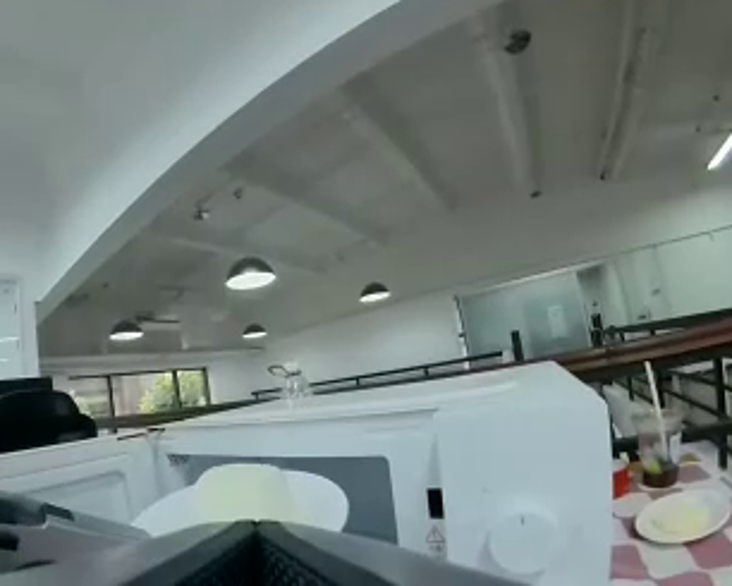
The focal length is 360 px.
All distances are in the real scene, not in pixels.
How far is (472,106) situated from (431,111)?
42.9 centimetres

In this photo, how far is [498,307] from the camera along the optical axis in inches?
226.71

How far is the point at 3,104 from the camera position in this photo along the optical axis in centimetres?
188.5

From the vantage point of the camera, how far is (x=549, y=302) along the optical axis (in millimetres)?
5459

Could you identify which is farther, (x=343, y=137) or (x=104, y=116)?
(x=343, y=137)

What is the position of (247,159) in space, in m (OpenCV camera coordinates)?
(-1.164, -1.425, 3.559)

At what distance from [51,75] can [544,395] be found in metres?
3.485

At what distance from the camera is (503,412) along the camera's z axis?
19.8 centimetres

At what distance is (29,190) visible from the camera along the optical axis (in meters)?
2.537

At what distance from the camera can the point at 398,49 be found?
126.9 centimetres

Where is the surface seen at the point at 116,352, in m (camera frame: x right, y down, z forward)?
(-3.667, 0.812, 4.432)

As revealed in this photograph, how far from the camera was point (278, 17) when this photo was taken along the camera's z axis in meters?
1.346

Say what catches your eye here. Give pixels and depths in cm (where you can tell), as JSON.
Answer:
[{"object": "small plate", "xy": [680, 517]}, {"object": "microwave", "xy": [503, 450], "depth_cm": 19.3}, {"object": "cup", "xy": [656, 446]}]

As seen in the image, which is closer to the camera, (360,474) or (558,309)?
(360,474)

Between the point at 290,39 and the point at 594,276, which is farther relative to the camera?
the point at 594,276

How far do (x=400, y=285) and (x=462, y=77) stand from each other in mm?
3282

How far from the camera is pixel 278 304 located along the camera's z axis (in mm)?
6143

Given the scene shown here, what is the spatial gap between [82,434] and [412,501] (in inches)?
54.46
